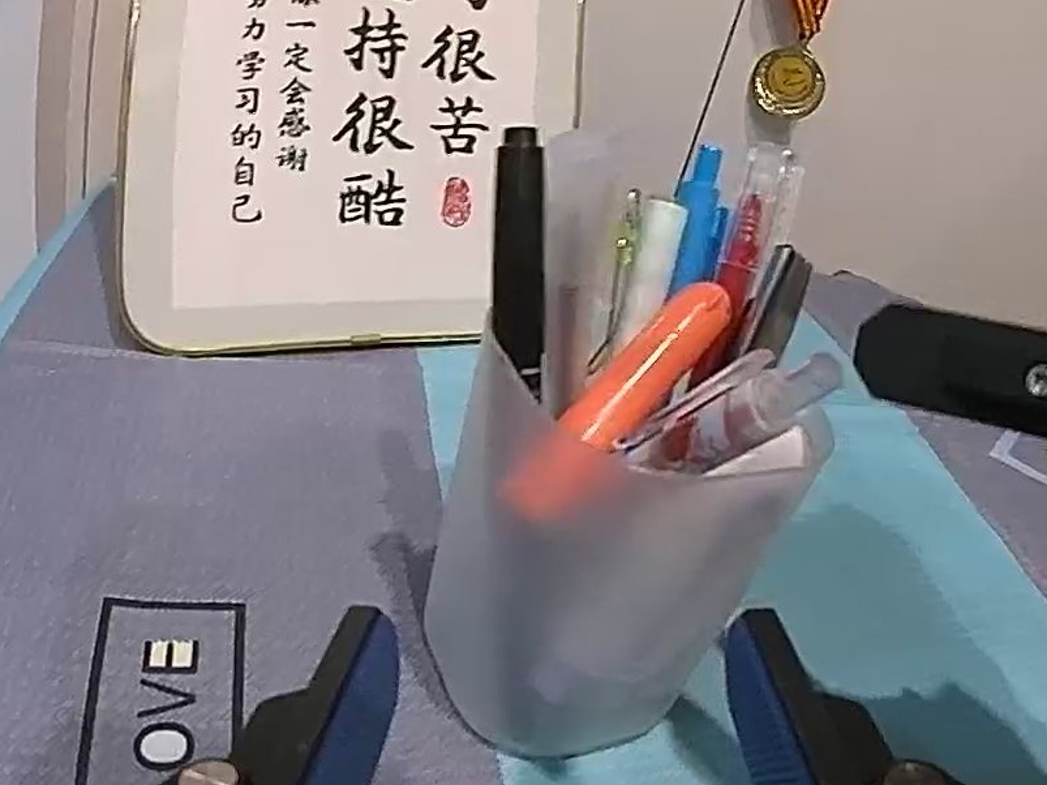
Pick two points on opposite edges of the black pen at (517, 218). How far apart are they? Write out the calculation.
Physical size ≈ 4.6 cm
Edges: (517, 127), (517, 372)
Size in pixels = 372 - 127 = 245 px
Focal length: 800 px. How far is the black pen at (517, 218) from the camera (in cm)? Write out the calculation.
Depth = focal length × physical size / size in pixels = 800 × 4.6 / 245 = 15.0 cm
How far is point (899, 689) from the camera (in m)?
0.237
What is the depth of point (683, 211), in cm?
18.0
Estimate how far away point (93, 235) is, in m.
0.320
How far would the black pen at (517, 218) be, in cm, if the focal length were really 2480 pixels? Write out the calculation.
Depth = focal length × physical size / size in pixels = 2480 × 4.6 / 245 = 46.6 cm
